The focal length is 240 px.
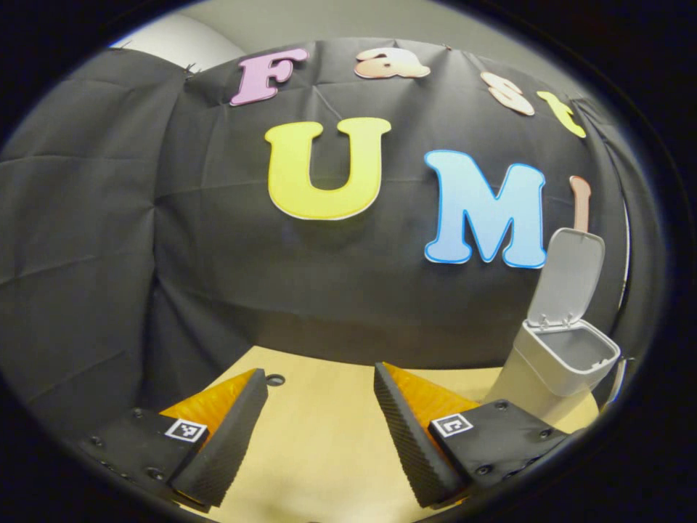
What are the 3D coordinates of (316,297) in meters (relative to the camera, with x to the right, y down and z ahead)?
(-0.084, 0.107, 0.599)

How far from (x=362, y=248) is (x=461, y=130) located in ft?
1.536

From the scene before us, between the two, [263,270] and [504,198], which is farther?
[263,270]

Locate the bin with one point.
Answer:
(560, 367)

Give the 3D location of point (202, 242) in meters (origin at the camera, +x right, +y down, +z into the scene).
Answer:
(-0.458, -0.071, 0.628)

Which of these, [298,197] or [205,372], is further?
[205,372]

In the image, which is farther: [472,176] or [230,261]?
[230,261]

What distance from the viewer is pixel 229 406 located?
79mm

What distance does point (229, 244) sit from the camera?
614 mm

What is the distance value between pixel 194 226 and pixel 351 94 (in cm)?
67.9

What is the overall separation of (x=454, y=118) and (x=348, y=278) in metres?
0.592

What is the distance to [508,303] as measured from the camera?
45.8 centimetres

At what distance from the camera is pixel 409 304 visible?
57.3 cm

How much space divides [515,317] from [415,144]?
0.551 metres

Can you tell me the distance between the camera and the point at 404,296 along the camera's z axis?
57.4 cm

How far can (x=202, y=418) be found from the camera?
6.3 centimetres

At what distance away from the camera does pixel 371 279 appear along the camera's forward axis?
0.578 m

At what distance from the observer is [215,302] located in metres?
0.650
